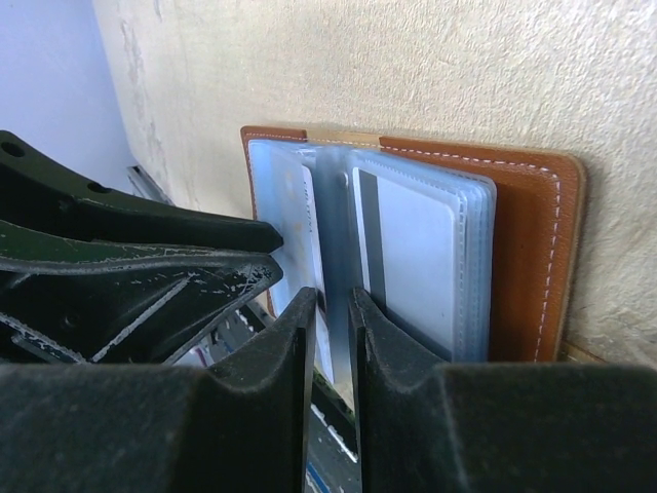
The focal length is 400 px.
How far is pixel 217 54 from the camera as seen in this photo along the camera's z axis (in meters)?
0.212

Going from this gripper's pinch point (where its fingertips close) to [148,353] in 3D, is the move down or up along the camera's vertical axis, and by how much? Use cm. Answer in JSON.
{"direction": "down", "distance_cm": 2.7}

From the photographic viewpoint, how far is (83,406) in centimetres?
3.2

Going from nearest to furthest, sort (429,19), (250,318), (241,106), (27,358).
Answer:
(429,19) < (27,358) < (241,106) < (250,318)

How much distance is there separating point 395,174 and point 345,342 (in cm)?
7.5

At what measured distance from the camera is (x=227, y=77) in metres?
0.209

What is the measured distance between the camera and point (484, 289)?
0.302 ft

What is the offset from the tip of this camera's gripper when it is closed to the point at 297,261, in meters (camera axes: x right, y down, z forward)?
(-0.015, -0.012, 0.020)

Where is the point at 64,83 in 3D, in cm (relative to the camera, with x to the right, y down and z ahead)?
(-37.4, -23.2, 54.8)

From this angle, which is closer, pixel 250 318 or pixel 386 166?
pixel 386 166

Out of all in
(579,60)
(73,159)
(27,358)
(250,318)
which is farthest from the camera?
(73,159)

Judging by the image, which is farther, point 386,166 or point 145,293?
point 145,293

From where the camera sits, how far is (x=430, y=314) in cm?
10.4

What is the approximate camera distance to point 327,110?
0.141m

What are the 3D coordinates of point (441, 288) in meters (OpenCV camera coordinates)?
(0.026, 0.009, 0.097)

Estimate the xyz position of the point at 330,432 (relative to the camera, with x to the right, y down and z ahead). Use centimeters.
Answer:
(-0.3, 10.0, 22.1)

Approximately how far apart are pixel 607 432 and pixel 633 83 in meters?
0.061

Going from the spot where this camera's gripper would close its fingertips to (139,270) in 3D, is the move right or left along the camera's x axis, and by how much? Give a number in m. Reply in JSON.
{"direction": "left", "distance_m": 0.072}

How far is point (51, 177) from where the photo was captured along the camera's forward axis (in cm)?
16.4

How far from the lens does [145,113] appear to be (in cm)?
42.6

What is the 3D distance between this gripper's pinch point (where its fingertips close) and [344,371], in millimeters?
32

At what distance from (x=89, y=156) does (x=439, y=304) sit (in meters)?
0.657

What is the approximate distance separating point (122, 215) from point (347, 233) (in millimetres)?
98

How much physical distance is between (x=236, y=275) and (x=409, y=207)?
86 mm

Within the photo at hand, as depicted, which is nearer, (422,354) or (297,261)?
(422,354)

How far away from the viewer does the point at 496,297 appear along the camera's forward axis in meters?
0.099
